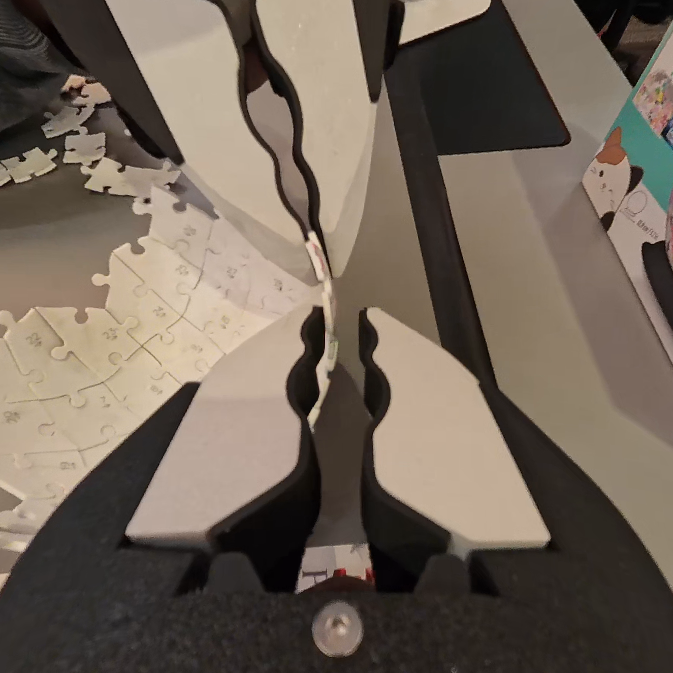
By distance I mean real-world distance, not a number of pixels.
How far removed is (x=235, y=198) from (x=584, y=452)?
0.589ft

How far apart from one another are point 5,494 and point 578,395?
0.878 ft

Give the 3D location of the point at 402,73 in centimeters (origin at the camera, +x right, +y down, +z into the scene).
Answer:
(5.3, -20.7, 32.6)

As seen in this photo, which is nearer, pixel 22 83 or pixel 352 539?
pixel 352 539

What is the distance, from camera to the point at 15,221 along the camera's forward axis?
0.266 metres

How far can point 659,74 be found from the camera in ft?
0.634

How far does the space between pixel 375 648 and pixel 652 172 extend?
248mm

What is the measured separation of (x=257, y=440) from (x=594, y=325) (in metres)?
0.202

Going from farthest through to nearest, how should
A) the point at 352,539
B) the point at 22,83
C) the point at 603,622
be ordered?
the point at 22,83
the point at 352,539
the point at 603,622

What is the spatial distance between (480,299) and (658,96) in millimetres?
124

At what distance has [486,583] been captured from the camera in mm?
59

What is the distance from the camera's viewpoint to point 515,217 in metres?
0.250

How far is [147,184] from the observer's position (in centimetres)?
27.4

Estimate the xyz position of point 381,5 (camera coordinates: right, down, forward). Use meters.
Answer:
(0.013, -0.092, 0.115)

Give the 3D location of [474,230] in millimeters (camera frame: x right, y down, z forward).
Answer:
(84, -64, 246)

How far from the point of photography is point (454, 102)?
30.5cm

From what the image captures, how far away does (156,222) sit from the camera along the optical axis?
179mm

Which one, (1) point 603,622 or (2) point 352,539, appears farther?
(2) point 352,539

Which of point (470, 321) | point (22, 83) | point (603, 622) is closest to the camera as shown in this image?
point (603, 622)

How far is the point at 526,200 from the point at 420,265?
0.282 feet

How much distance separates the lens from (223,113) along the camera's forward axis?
0.384 feet

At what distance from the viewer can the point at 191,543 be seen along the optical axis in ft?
0.203
